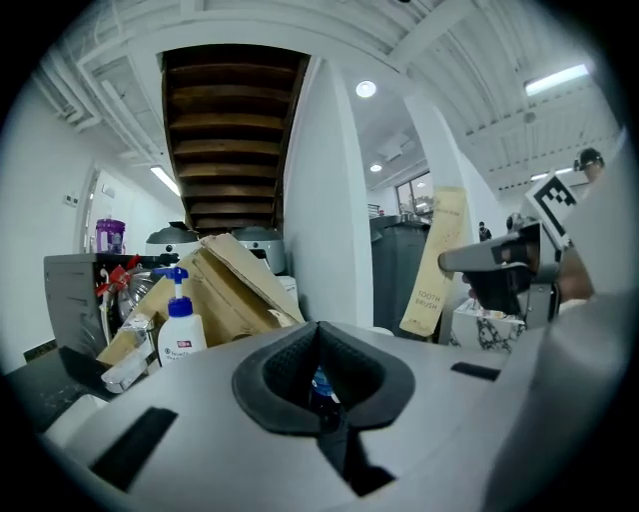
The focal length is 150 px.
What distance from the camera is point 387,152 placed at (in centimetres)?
487.8

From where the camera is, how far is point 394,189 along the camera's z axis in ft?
18.677

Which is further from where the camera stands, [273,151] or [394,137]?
[394,137]

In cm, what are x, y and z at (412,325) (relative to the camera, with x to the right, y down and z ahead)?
(13.4, 10.4, 17.9)

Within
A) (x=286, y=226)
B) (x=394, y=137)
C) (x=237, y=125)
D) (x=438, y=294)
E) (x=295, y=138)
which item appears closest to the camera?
(x=438, y=294)

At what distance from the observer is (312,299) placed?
3.866ft

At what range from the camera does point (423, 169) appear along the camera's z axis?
4.430 meters

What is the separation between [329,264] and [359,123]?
490.2 cm

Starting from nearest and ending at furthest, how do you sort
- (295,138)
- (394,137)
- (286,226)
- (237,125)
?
(237,125) < (295,138) < (286,226) < (394,137)

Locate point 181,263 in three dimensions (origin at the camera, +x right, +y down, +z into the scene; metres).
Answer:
(-0.223, 0.019, 0.196)

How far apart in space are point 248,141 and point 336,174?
123.0cm

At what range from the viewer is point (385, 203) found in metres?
5.591

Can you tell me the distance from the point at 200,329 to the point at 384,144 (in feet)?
20.960

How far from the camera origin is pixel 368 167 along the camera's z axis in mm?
5319

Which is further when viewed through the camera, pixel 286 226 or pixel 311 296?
pixel 286 226

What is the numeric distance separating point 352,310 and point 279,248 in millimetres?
880

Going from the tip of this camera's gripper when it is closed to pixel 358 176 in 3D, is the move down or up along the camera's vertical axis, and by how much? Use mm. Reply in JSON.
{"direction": "up", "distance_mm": 408}

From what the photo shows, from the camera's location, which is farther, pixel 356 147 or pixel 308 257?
pixel 308 257

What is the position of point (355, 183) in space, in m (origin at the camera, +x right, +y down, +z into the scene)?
(0.175, -0.313, 0.646)

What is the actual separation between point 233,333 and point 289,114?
66.92 inches

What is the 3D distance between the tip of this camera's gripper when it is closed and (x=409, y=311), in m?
0.145

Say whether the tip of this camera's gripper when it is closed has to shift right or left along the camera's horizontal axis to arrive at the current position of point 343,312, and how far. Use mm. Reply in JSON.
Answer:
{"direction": "right", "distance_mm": 123}

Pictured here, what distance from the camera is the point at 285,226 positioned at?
2245 millimetres

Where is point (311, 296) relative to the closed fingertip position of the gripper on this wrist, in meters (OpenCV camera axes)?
(-0.063, 0.311, 1.080)

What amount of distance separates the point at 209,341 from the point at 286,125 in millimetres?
1699

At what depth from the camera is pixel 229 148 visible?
1.210 metres

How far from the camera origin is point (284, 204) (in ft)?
7.407
